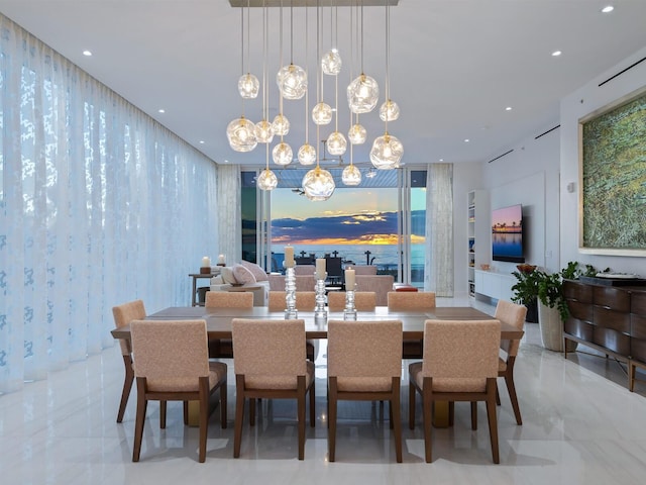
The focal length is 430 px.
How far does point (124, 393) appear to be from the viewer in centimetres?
294

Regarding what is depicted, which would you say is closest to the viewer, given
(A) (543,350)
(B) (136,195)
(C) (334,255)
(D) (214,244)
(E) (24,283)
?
(E) (24,283)

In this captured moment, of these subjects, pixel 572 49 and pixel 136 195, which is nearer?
pixel 572 49

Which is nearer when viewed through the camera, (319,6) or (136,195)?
(319,6)

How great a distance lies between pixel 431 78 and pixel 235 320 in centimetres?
359

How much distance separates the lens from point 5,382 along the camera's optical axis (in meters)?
3.50

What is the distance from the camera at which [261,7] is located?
3.26m

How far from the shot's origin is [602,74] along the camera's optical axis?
14.9 ft

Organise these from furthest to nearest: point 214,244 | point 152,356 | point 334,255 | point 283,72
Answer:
point 334,255 > point 214,244 > point 283,72 > point 152,356

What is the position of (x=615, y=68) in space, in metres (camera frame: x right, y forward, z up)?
(2.97, 4.33, 1.77)

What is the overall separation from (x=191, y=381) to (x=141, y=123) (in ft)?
15.5

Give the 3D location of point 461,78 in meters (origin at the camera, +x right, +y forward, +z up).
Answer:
(1.53, 4.70, 1.81)

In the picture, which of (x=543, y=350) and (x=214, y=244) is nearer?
(x=543, y=350)

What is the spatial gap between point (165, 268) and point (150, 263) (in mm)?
504

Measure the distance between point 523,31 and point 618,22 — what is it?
723mm

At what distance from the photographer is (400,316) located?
3.19m

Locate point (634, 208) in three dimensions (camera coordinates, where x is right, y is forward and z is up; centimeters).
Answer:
(297, 406, 32)

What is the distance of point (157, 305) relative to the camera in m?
6.59

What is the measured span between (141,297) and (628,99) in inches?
245

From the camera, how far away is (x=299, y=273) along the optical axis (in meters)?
7.48

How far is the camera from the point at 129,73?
459 cm

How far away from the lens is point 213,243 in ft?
32.2

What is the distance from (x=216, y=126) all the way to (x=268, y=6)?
12.3 ft
